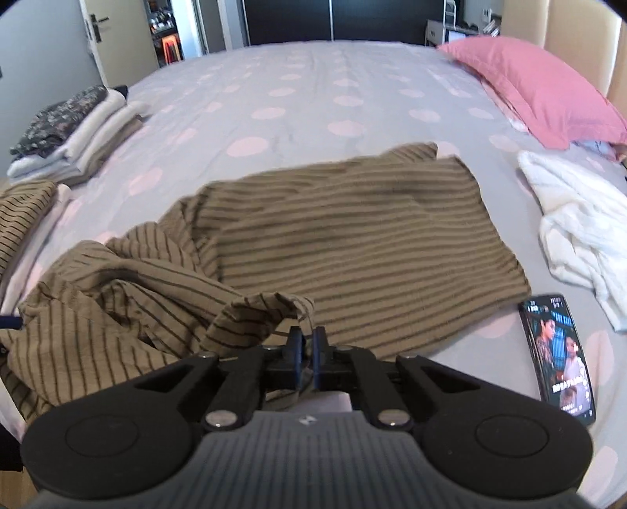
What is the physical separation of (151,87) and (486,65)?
109.3 cm

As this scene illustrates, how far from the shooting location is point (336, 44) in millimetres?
887

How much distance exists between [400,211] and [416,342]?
0.145 meters

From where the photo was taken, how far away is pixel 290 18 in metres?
1.197

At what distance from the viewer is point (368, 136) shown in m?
0.424

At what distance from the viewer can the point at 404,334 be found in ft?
0.736

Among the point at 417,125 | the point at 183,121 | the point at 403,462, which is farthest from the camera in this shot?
the point at 183,121

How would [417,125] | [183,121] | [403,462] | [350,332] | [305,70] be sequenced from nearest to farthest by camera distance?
[403,462] → [350,332] → [417,125] → [183,121] → [305,70]

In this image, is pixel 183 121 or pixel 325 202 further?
pixel 183 121

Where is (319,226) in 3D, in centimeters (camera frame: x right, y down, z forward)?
(1.1, -3.5, 29.1)

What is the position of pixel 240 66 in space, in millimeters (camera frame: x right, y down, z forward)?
(-221, -630, 768)

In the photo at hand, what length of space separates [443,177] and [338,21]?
152.5 centimetres

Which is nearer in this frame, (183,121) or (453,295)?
(453,295)

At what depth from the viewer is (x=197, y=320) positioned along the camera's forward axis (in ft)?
0.656

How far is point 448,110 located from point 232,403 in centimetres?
62.2

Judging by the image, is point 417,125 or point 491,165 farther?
point 417,125

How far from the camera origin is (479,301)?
0.762 ft

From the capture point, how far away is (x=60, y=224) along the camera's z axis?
0.371 metres

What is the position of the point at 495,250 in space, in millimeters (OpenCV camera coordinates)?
(202, -12, 268)

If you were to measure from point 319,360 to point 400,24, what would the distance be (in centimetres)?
178.1

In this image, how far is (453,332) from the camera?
22.3 cm

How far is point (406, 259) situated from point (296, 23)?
164.6 cm

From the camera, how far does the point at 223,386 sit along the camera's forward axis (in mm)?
68
